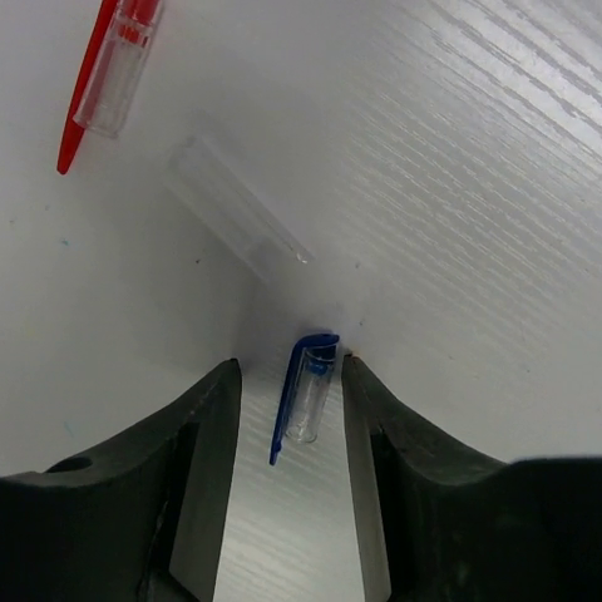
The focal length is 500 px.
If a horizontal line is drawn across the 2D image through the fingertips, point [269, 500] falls below it.
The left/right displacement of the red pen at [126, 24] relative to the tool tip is 1.5 in to the left.
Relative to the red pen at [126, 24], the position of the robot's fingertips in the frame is lower.
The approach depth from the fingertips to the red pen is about 1.8 in.
